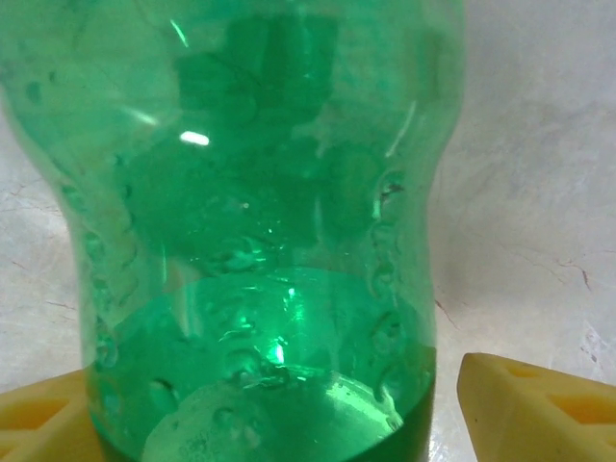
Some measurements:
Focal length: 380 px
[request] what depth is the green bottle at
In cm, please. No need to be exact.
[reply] Its depth is about 8 cm.
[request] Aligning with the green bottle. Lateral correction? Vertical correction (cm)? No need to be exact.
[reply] Adjust 2 cm to the left and 5 cm up.
